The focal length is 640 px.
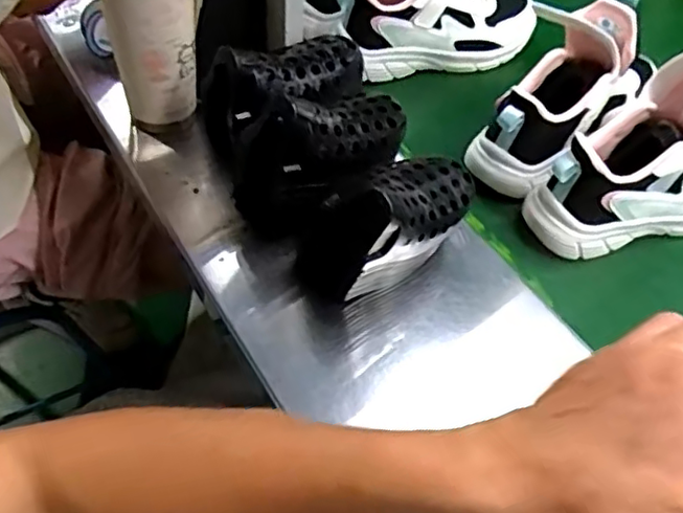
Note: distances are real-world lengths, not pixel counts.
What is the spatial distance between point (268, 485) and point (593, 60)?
0.526 meters

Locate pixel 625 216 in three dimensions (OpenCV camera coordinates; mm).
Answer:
(246, -34, 573)

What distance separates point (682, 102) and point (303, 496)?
490 millimetres

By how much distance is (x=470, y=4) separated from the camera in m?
0.726

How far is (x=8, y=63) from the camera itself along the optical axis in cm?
93.8

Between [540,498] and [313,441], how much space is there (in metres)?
0.096

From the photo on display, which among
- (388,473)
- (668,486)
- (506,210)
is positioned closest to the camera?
(668,486)

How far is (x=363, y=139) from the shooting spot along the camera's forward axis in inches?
20.04

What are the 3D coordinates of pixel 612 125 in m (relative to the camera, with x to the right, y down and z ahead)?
(0.237, -0.115, 0.580)

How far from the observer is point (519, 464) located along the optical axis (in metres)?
0.250

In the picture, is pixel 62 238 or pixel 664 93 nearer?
pixel 664 93

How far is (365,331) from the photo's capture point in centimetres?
55.5

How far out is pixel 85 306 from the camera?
3.581 ft

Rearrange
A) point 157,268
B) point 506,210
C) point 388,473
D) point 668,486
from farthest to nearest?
point 157,268 > point 506,210 > point 388,473 > point 668,486

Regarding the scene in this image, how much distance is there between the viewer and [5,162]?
75.4cm

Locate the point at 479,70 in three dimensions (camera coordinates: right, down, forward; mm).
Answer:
(159, -216, 764)

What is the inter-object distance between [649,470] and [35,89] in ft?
3.568

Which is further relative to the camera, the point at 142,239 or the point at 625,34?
the point at 142,239

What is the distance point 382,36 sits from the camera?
2.314 ft

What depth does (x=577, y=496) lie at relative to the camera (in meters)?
0.239

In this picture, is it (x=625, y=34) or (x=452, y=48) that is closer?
(x=625, y=34)

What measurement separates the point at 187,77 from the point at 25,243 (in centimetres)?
31.9

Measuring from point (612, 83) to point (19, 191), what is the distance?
0.643 meters
